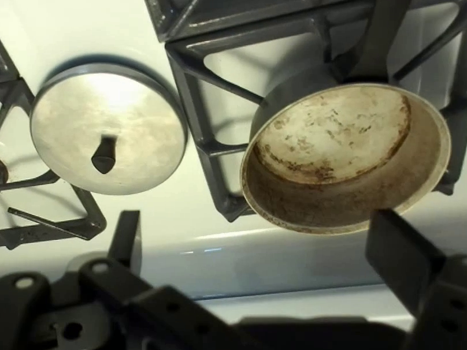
To lose sight of the metal lid as quickly as possible by panning, which way should the camera go, right or left?
=> Right.
Which side of the metal lid, left or right in the camera view, faces away from the black metal grate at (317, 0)?
=> Left.
If a level laser beam moves upward across the image from its bottom, which of the black metal grate or the handle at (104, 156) does it cross first?
=> The handle.
Does the black metal grate appear somewhere other than right of the photo's centre?
=> No.
If the handle were pushed directly away from the centre of the photo, which way would it move in the image, right or left?
=> Left.
